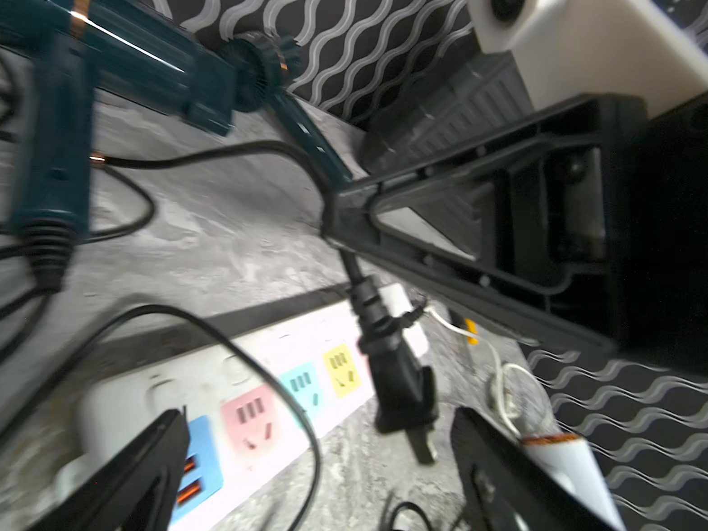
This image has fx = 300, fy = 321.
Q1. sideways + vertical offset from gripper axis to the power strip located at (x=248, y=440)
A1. 0.04 metres left and 0.08 metres down

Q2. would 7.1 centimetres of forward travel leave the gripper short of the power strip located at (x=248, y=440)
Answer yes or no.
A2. no

